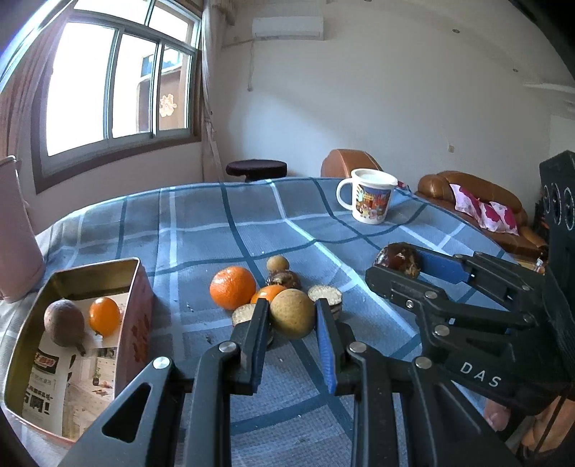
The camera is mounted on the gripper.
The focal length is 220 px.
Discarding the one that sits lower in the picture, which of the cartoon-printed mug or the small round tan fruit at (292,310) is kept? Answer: the cartoon-printed mug
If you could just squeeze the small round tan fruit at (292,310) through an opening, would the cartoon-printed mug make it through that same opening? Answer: no
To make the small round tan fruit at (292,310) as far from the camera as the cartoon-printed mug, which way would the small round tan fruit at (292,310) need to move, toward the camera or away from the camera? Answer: away from the camera
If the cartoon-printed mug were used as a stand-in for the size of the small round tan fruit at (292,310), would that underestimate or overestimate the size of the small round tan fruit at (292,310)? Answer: overestimate
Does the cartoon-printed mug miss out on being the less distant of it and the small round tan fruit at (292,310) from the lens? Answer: yes
